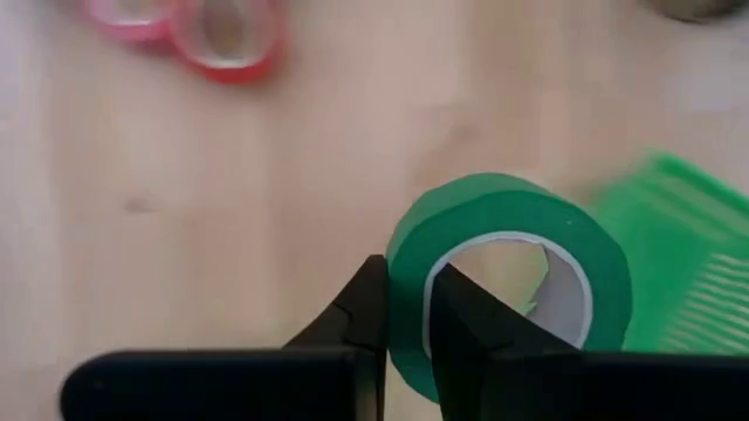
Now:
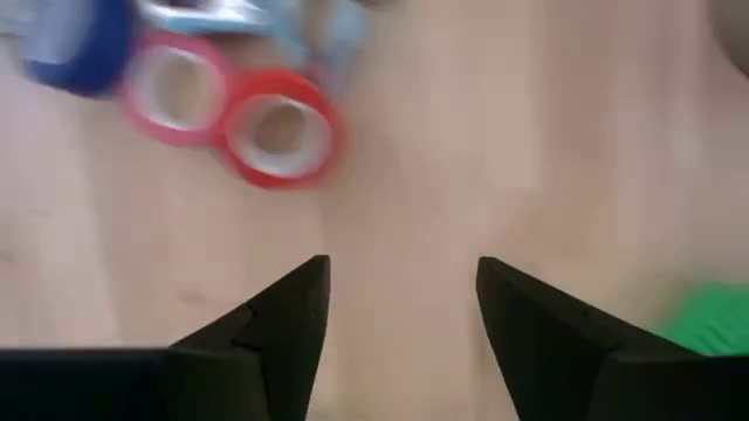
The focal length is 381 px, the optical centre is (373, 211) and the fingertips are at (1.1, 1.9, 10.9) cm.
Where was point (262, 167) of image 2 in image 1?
[205, 62]
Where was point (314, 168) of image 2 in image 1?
[255, 63]
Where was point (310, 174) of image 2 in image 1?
[251, 68]
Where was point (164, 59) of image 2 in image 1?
out of view
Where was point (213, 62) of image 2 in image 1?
out of view
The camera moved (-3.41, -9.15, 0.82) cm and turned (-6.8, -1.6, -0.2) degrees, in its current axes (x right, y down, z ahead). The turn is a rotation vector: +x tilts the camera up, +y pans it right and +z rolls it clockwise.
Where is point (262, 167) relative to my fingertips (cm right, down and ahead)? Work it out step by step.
Match in image 1: (205, 62)
Lens distortion: small
With the camera's turn undone = (205, 62) rotated by (6.8, 1.6, 0.2) degrees = (209, 9)
Disparity in y = 9 - 167 = -158 px
Pixels from centre = 9 - 211 = -202 px
Depth = (focal length * move down - pixels from centre * move ahead) / disparity = (381 * (-9.15) - (-202) * 0.82) / (-158) = (-3486.15 - (-165.64)) / (-158) = -3320.51 / (-158) = 21.0 cm
Right of the camera = (x - centre x) * depth / focal length = (262 - 373) * 21.0 / 381 = -6.1 cm
Down from the camera = (y - centre y) * depth / focal length = (167 - 211) * 21.0 / 381 = -2.4 cm
From the fingertips = (right, down, depth) - fingertips = (-6.1, -2.4, 21.0) - (1.1, 1.9, 10.9) = (-7.2, -4.3, 10.1) cm
If I closed now, would that point be between the fingertips? no
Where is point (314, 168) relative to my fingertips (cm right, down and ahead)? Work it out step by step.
Match in image 1: (255, 63)
Lens distortion: small
With the camera's turn undone = (255, 63) rotated by (6.8, 1.6, 0.2) degrees = (261, 9)
Disparity in y = 9 - 168 = -159 px
Pixels from centre = 9 - 211 = -202 px
Depth = (focal length * move down - pixels from centre * move ahead) / disparity = (381 * (-9.15) - (-202) * 0.82) / (-159) = (-3486.15 - (-165.64)) / (-159) = -3320.51 / (-159) = 20.9 cm
Right of the camera = (x - centre x) * depth / focal length = (314 - 373) * 20.9 / 381 = -3.2 cm
Down from the camera = (y - centre y) * depth / focal length = (168 - 211) * 20.9 / 381 = -2.4 cm
From the fingertips = (right, down, depth) - fingertips = (-3.2, -2.4, 20.9) - (1.1, 1.9, 10.9) = (-4.3, -4.3, 10.0) cm
If I closed now, would that point be between the fingertips? no
